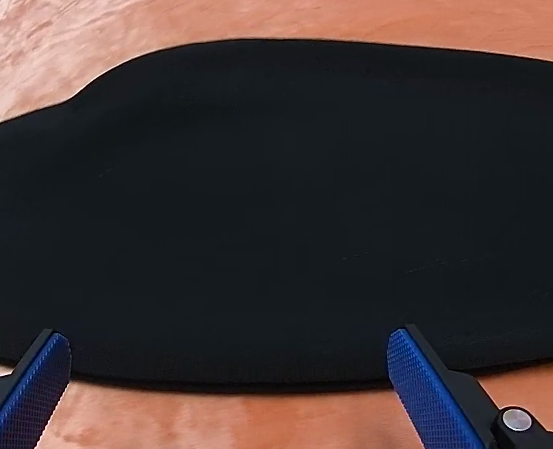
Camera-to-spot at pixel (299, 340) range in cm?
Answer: about 18.5 cm
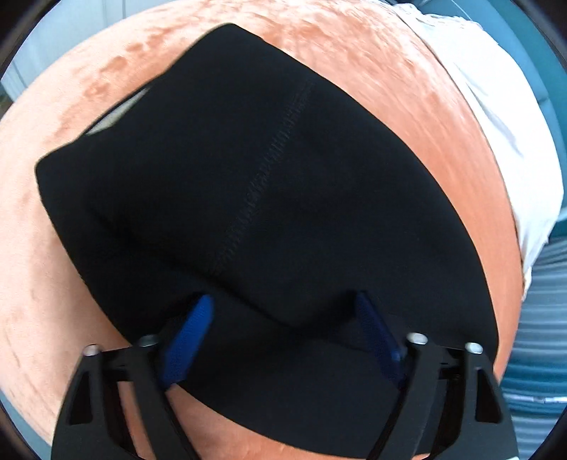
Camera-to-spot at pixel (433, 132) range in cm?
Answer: about 24.8 cm
